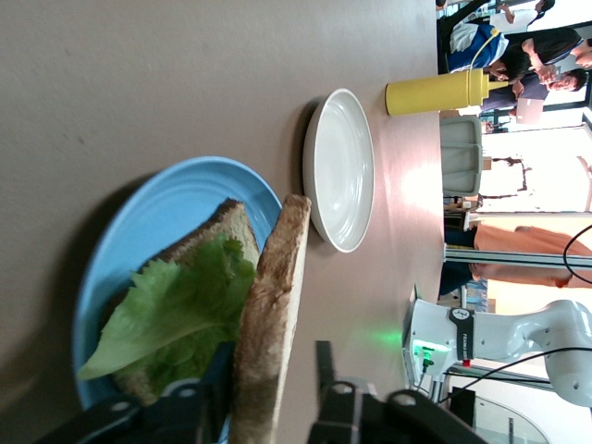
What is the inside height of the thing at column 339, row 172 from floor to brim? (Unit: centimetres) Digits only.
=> 2.0
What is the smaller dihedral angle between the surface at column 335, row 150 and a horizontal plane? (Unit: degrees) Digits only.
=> 3
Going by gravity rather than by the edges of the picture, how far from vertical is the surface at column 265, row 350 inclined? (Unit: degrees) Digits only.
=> 36
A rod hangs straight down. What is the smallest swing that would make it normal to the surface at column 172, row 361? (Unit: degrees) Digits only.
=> 41
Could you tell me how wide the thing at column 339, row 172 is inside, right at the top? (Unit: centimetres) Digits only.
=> 19.6
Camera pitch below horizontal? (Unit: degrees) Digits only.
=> 29
